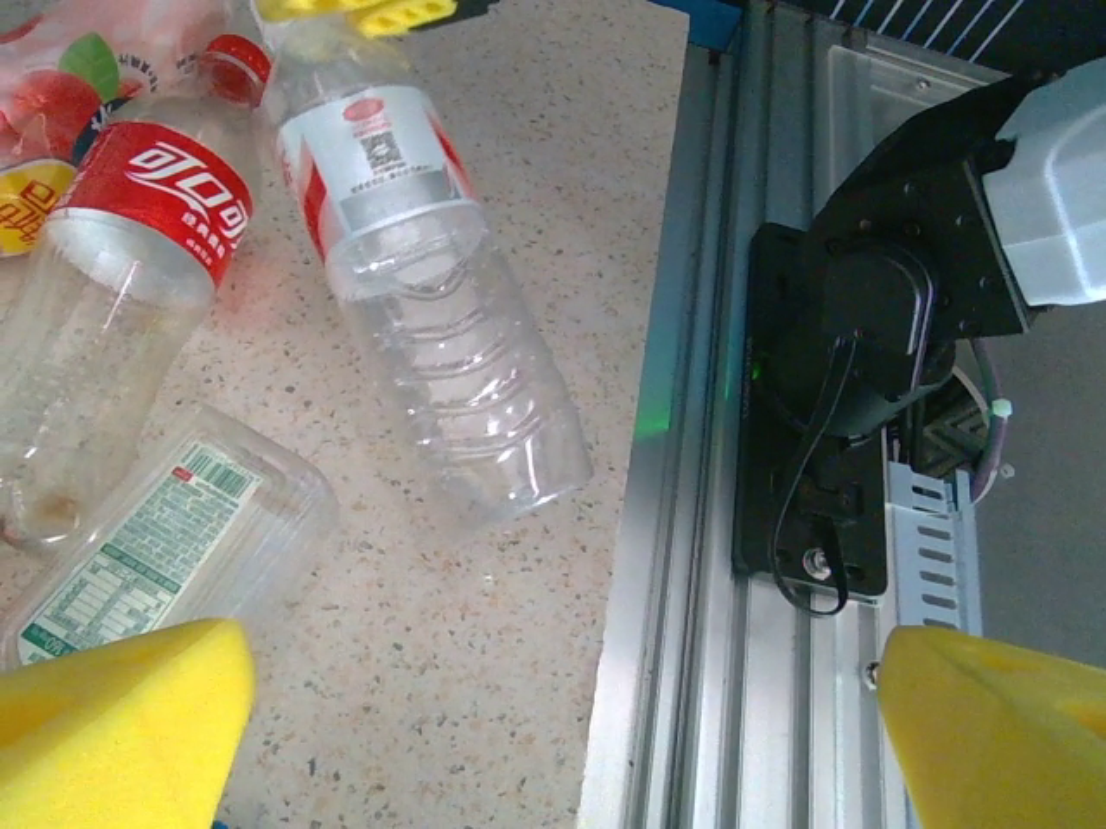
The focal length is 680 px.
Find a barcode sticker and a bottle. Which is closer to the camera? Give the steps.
Barcode sticker: at (121, 594), depth ≈ 19.3 cm
Bottle: at (144, 232), depth ≈ 24.4 cm
Comparison: 19.3 < 24.4
Closer: barcode sticker
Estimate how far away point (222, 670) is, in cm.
8.7
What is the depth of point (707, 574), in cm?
29.7
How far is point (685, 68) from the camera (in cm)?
44.9
